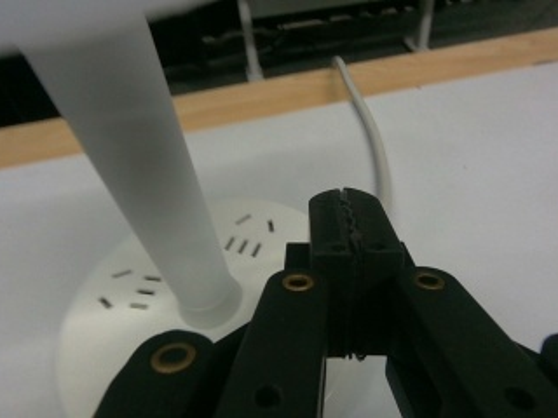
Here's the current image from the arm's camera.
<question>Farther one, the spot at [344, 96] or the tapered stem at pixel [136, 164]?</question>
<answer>the spot at [344, 96]</answer>
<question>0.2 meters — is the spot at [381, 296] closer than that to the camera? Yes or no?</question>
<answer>yes</answer>
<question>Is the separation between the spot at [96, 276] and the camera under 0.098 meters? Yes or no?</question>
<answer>no</answer>
